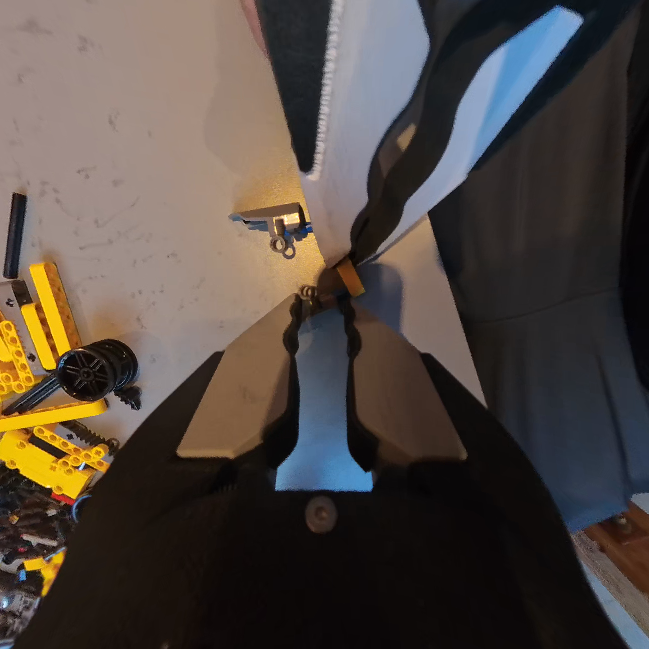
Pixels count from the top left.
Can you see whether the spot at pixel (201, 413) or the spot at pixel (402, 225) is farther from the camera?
spot at pixel (402, 225)
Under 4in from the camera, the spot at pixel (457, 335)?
no
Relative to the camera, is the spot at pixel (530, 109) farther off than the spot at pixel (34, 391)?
no
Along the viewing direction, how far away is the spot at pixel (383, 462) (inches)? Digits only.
2.7
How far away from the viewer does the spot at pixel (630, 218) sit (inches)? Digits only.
8.0
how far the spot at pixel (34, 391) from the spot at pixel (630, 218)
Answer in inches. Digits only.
16.7
